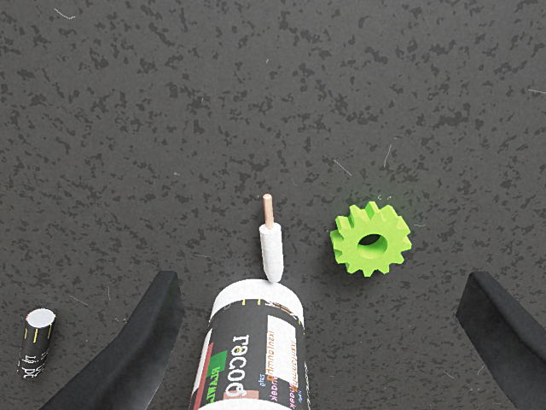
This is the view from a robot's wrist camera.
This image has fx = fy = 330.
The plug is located 2.9 in from the end effector's fingertips.
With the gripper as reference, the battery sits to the left.
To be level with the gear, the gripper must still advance 2.8 in.
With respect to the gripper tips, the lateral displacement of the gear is 1.5 in right.
